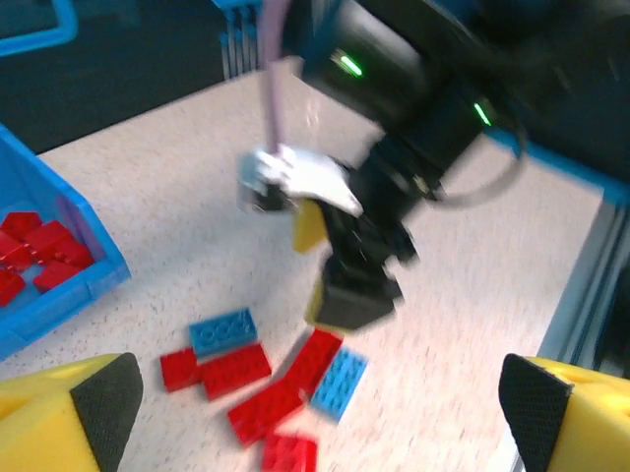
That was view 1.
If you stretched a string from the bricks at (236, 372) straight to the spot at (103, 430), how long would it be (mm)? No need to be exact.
Best guess: 298 mm.

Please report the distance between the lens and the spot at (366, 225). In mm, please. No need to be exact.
260 mm from the camera.

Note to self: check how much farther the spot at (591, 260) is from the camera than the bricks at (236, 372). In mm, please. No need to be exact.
Around 184 mm, I think.

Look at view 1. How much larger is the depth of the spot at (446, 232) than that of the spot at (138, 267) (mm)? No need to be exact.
The gap is 95 mm.

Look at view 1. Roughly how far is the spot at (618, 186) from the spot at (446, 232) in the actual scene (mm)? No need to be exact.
Roughly 394 mm in a straight line.

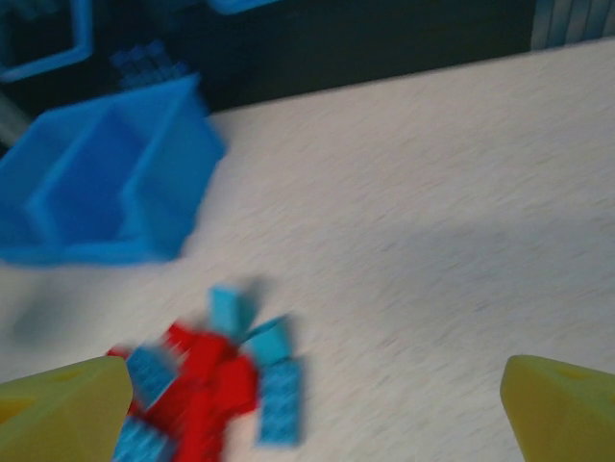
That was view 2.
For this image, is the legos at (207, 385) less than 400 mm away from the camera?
Yes

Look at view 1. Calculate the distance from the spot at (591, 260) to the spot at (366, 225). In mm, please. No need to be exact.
Estimated: 464 mm.

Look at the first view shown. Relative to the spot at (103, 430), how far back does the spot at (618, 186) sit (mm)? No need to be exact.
Looks like 605 mm.

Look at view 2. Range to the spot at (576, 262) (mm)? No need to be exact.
Around 308 mm.

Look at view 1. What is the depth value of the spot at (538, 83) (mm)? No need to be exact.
The camera is 194 mm from the spot at (538, 83).

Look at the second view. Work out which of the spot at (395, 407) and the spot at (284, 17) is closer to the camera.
It's the spot at (395, 407).

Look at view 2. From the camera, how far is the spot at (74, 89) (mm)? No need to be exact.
The camera is 668 mm from the spot at (74, 89).

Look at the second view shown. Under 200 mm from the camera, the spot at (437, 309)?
No

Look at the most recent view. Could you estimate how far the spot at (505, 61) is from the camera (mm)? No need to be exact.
The camera is 473 mm from the spot at (505, 61).

